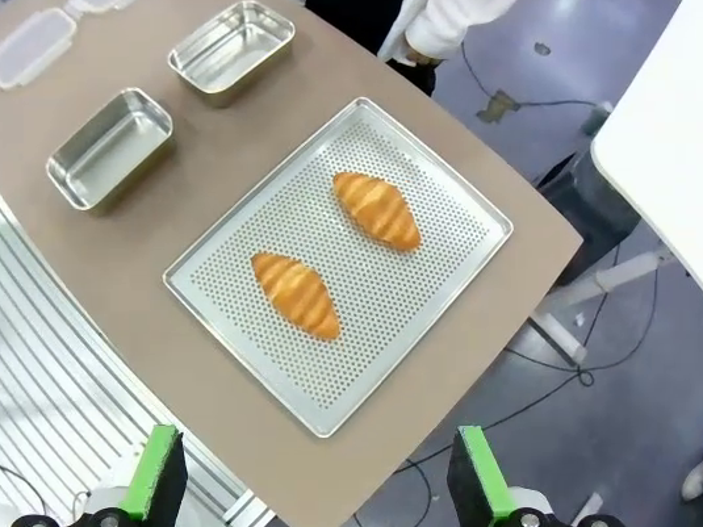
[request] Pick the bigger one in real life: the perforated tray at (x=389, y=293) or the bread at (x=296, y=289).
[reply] perforated tray
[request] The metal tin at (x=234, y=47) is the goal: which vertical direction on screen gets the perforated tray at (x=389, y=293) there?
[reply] up
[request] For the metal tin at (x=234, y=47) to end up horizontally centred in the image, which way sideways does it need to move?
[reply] right
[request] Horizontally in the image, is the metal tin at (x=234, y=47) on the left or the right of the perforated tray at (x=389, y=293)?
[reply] left
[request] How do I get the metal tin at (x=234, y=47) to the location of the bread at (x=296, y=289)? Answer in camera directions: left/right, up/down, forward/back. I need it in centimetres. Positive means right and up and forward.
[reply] [11.2, -40.4, -12.3]
